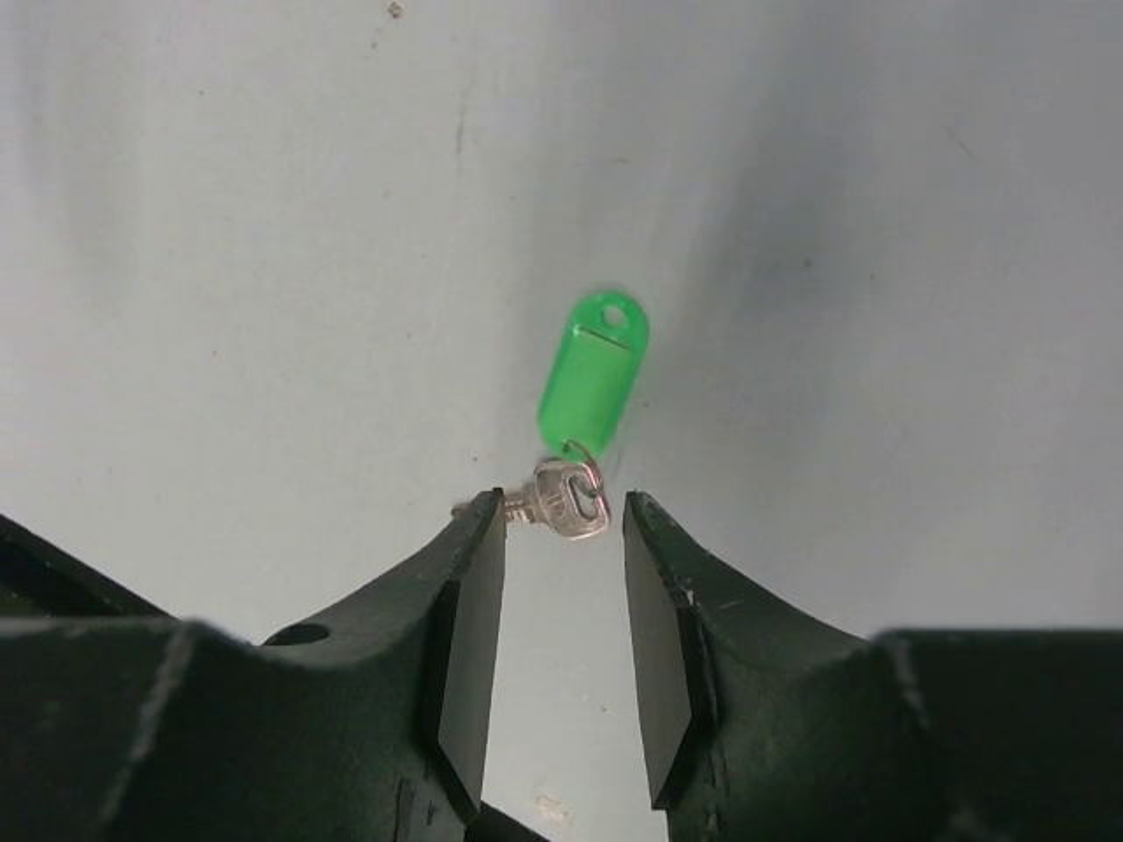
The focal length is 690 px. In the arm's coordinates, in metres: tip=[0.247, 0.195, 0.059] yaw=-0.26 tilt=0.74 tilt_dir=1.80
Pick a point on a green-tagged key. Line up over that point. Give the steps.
Green-tagged key: at (602, 346)
Going straight down, the gripper lands at: (631, 447)
Gap right in the image ~ -0.007 m
Gap up in the image ~ 0.028 m
Image right, in the arm's axes = (cos(yaw), sin(yaw)) = (cos(-0.26), sin(-0.26)) = (0.966, -0.257)
Image up, in the arm's axes = (-sin(yaw), cos(yaw)) = (0.257, 0.966)
Move = gap right * image right + gap up * image up = -0.007 * (0.966, -0.257) + 0.028 * (0.257, 0.966) = (0.000, 0.029) m
New position = tip + move = (0.247, 0.195) + (0.000, 0.029) = (0.247, 0.224) m
Distance to move = sqrt(0.000**2 + 0.029**2) = 0.029 m
Lined up already (within 0.02 m)? 0.029 >= 0.02, so no
